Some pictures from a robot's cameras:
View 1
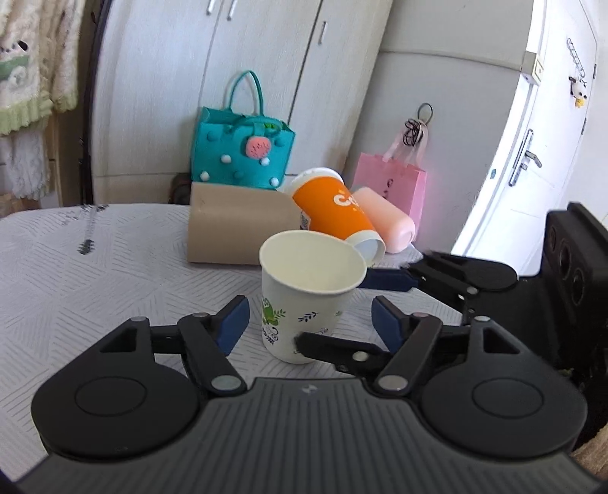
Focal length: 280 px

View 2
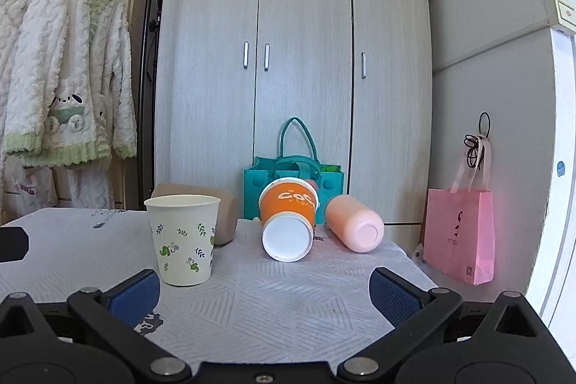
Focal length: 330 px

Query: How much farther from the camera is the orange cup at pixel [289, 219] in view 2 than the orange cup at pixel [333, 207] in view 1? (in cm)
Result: 5.2 cm
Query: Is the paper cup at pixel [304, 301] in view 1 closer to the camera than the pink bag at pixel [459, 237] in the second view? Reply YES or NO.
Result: YES
